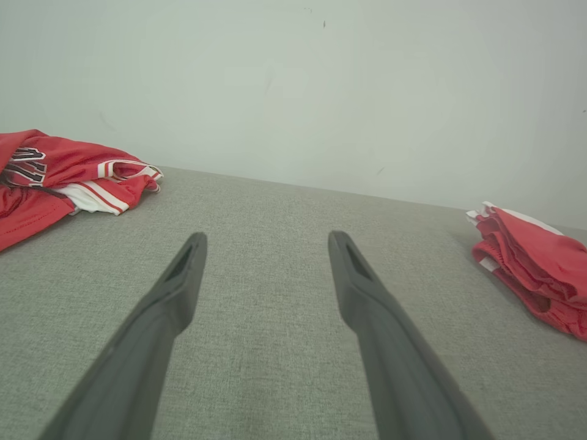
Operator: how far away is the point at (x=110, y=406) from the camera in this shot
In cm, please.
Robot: 4.9
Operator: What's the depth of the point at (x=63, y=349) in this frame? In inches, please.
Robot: 6.8
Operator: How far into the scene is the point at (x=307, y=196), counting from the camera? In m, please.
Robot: 0.436
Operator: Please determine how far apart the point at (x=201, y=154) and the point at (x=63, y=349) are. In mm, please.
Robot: 491
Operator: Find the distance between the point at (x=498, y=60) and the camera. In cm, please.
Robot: 58.0
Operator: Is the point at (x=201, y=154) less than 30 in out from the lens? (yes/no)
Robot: yes
